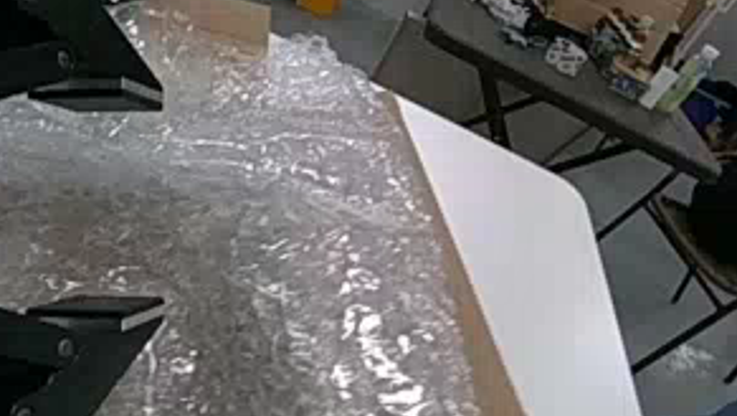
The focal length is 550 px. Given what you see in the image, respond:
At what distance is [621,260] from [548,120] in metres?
0.694

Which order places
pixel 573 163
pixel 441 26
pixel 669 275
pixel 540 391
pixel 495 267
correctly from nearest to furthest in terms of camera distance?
pixel 540 391, pixel 495 267, pixel 441 26, pixel 573 163, pixel 669 275

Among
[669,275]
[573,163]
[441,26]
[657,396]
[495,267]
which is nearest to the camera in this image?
[495,267]

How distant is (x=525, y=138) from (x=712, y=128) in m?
2.674

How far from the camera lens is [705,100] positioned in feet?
13.004

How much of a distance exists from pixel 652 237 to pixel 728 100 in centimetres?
248.0

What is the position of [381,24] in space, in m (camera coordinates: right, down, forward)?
(0.079, -1.119, 3.330)

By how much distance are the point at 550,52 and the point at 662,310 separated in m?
1.367

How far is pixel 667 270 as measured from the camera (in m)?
2.396

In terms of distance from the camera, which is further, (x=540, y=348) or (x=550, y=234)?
(x=550, y=234)

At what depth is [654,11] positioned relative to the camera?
1.557m

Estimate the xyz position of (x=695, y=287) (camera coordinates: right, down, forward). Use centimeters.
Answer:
(144.3, 35.3, 236.4)

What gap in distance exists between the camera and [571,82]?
4.128ft

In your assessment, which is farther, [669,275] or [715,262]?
[669,275]

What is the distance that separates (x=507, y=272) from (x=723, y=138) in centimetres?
430.2

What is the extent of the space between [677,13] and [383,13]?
2.123 metres

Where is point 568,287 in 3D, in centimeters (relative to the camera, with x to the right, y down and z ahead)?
(18.8, 7.5, 51.1)

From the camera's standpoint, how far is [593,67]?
1434 millimetres

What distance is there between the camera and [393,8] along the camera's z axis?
338.3 cm

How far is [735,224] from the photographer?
5.334 feet

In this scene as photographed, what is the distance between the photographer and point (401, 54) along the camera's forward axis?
182.7 cm

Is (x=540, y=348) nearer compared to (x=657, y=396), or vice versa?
(x=540, y=348)

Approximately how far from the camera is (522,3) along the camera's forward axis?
4.847 ft
